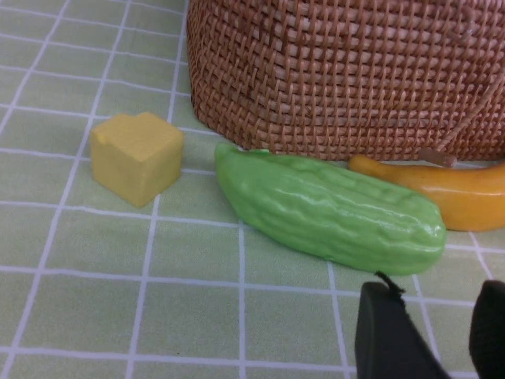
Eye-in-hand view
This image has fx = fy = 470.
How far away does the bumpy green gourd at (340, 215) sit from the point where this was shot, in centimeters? 23.1 cm from the camera.
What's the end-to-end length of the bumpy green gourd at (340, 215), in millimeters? Looks like 123 mm.
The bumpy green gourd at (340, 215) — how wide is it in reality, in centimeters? I'd put it at 4.8 cm.
